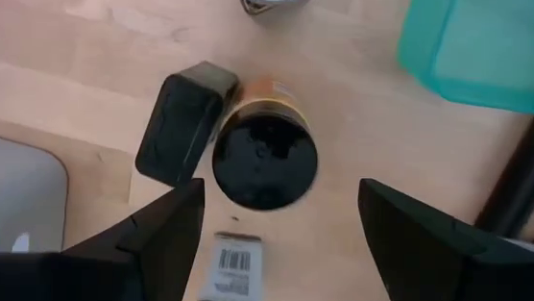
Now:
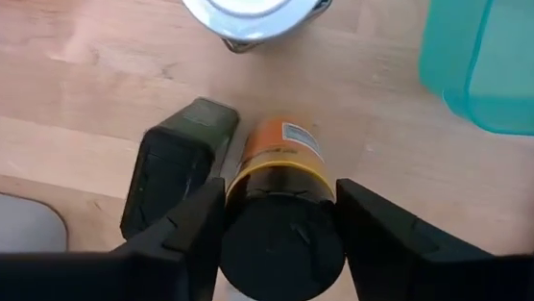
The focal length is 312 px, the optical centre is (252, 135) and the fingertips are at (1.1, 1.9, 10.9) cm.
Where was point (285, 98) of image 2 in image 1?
[280, 67]
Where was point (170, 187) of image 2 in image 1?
[184, 128]
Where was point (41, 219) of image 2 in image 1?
[46, 165]
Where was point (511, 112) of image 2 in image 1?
[469, 89]
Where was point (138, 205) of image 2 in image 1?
[153, 144]
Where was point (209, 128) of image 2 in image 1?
[218, 82]
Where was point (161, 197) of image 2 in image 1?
[176, 136]
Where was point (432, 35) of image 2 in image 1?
[411, 20]
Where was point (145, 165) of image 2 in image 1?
[164, 106]
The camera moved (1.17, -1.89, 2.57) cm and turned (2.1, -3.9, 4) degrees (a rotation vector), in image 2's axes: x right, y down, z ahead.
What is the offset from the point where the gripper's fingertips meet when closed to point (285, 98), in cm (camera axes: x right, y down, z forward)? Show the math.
In image 1: (280, 67)
Lens distortion: small
Corrected for the turn = (280, 67) rotated by (-2.1, 3.9, -4) degrees = (297, 76)
Parallax in y = 76 - 98 = -22 px
Pixels from centre = 76 - 135 = -59 px
Depth = (focal length * move down - pixels from centre * move ahead) / parallax = (312 * (-1.89) - (-59) * 2.57) / (-22) = (-589.68 - (-151.63)) / (-22) = -438.05 / (-22) = 19.9 cm
Right of the camera = (x - centre x) * depth / focal length = (285 - 252) * 19.9 / 312 = 2.1 cm
Down from the camera = (y - centre y) * depth / focal length = (98 - 135) * 19.9 / 312 = -2.4 cm
From the fingertips = (right, down, depth) - fingertips = (2.1, -2.4, 19.9) - (1.1, 1.9, 10.9) = (1.0, -4.3, 9.0) cm
Between the fingers? no
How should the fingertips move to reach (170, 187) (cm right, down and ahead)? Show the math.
In image 1: (184, 128)
Lens distortion: small
Corrected for the turn = (184, 128) rotated by (-2.1, 3.9, -4) degrees = (206, 143)
Parallax in y = 143 - 187 = -44 px
Pixels from centre = 143 - 135 = 8 px
Depth = (focal length * move down - pixels from centre * move ahead) / parallax = (312 * (-1.89) - 8 * 2.57) / (-44) = (-589.68 - 20.56) / (-44) = -610.24 / (-44) = 13.9 cm
Right of the camera = (x - centre x) * depth / focal length = (170 - 252) * 13.9 / 312 = -3.7 cm
Down from the camera = (y - centre y) * depth / focal length = (187 - 135) * 13.9 / 312 = 2.3 cm
From the fingertips = (right, down, depth) - fingertips = (-3.7, 2.3, 13.9) - (1.1, 1.9, 10.9) = (-4.8, 0.4, 3.0) cm
Between the fingers? no
